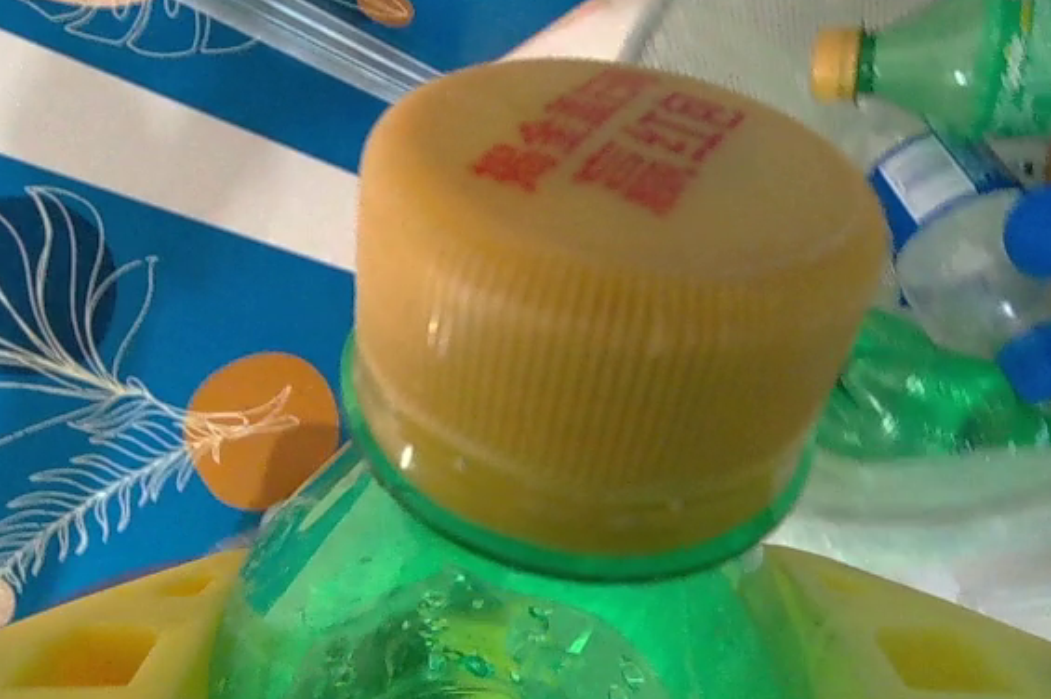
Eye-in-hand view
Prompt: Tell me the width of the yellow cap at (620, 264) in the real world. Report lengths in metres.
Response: Looks like 0.041 metres.

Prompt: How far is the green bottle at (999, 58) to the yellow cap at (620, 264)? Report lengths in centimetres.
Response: About 29.3 centimetres apart.

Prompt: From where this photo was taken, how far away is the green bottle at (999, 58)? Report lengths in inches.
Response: 10.5 inches.

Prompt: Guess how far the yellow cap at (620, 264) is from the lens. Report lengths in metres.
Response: Close to 0.053 metres.

